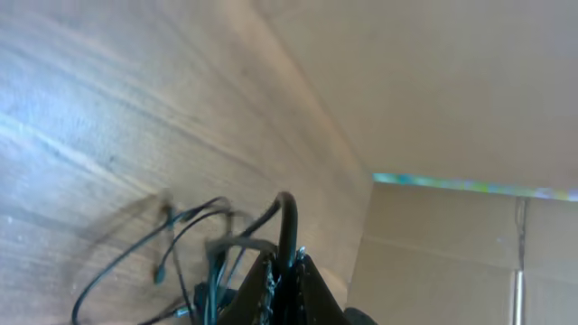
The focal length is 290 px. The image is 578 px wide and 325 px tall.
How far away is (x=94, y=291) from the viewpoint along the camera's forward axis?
0.337 metres

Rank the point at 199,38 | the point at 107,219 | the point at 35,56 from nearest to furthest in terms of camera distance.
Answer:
the point at 35,56
the point at 107,219
the point at 199,38

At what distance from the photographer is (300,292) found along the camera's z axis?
68 millimetres

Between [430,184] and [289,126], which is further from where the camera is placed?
[430,184]

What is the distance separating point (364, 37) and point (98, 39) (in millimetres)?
418

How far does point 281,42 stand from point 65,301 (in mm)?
535

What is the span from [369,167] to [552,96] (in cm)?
54.8

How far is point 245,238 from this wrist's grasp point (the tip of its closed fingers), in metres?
0.439

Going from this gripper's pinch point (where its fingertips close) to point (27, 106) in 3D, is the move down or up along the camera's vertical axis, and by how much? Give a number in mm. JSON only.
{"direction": "up", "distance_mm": 88}

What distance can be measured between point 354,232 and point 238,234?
0.542 metres

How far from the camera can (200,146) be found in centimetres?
44.9

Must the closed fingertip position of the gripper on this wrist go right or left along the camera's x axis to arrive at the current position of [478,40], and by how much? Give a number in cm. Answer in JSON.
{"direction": "right", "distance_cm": 30.5}

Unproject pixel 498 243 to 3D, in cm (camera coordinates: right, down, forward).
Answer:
(59.2, 22.8, 82.2)

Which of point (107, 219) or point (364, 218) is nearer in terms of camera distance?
point (107, 219)

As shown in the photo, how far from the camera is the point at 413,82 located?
0.598 metres

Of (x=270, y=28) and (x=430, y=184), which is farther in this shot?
(x=430, y=184)

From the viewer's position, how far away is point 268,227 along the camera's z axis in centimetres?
58.9

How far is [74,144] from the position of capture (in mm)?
313

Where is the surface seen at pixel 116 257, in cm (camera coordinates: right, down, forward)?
(-21.1, 11.6, 35.5)

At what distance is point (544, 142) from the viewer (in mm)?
634

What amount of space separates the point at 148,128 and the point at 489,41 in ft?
1.744

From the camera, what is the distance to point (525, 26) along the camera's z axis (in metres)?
0.428

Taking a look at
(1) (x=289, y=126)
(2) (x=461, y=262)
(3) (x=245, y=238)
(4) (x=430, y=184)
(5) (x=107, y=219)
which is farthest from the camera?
(4) (x=430, y=184)

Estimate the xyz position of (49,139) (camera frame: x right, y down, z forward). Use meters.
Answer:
(-0.244, -0.024, 0.295)

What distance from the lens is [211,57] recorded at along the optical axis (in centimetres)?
45.7

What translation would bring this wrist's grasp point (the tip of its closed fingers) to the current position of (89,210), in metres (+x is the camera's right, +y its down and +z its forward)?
(-0.225, 0.021, 0.233)

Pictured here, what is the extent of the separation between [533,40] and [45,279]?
70.7 cm
